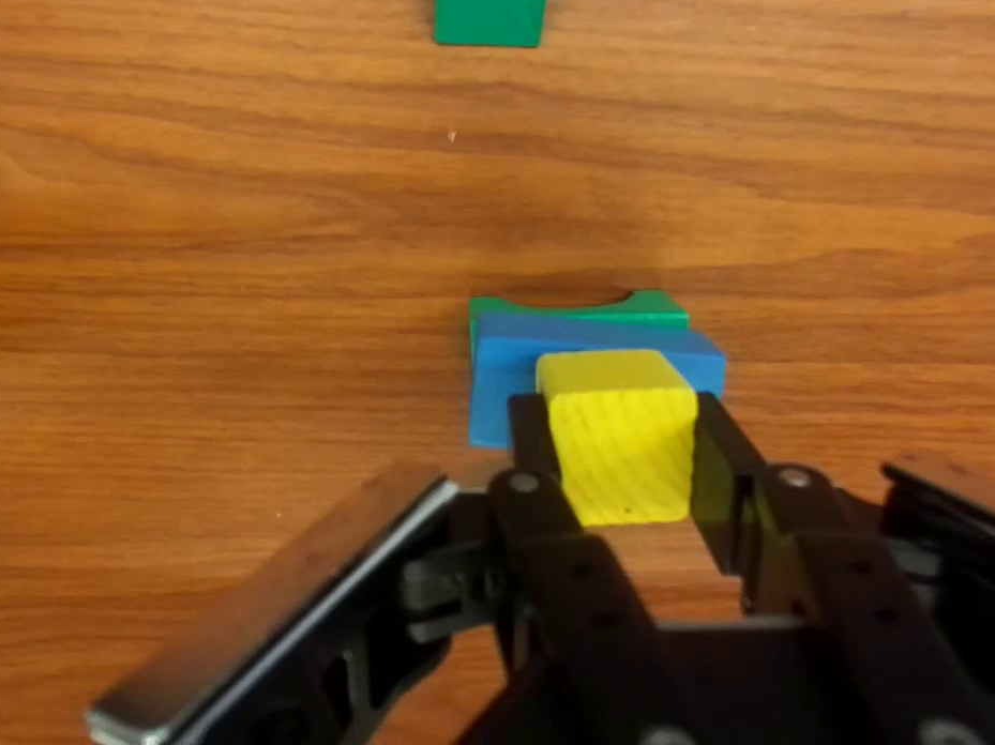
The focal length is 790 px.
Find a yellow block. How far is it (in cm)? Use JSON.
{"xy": [620, 398], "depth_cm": 15.8}
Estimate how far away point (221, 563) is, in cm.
27.8
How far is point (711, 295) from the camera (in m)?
0.252
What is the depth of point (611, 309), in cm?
22.7
